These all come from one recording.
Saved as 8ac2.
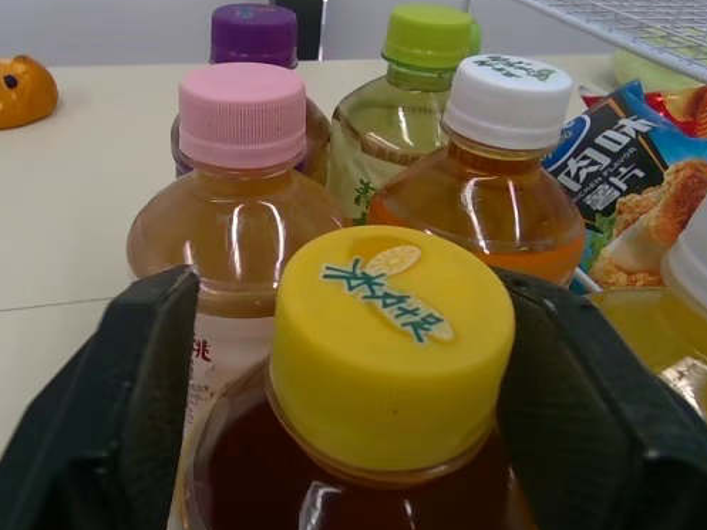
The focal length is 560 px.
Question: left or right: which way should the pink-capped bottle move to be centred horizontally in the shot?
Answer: right

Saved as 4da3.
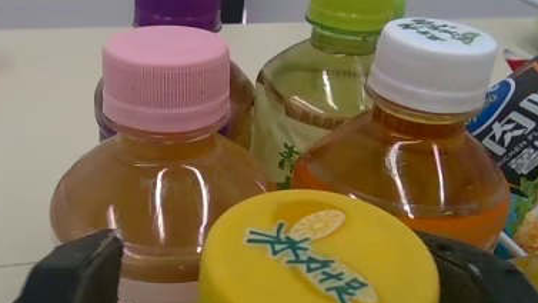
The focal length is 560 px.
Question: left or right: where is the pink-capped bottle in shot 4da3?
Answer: left

